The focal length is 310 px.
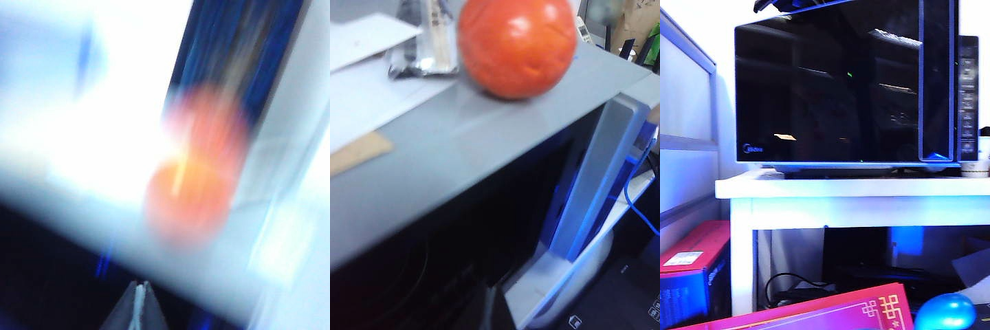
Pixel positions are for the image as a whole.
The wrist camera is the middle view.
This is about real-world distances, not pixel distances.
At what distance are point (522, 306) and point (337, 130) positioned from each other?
28.5 cm

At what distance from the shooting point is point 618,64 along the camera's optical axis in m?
0.303

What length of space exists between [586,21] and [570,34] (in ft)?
3.378

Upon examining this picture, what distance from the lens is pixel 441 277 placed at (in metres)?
0.340

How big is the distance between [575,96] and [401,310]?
256mm

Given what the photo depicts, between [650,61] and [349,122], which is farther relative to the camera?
[650,61]

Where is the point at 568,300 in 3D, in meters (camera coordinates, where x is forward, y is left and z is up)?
(0.634, -0.151, -0.278)

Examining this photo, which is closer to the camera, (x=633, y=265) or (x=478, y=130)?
(x=478, y=130)

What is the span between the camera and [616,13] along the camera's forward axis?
1.010 meters

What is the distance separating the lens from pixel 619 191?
0.375m

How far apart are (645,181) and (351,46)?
54.3 centimetres

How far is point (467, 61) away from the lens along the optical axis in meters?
0.196

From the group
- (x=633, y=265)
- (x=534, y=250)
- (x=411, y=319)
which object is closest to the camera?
(x=411, y=319)

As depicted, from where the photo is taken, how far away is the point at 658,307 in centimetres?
63.9

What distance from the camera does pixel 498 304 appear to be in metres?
0.083

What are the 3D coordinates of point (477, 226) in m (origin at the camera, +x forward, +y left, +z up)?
(0.391, 0.022, -0.078)

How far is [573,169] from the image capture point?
1.021ft
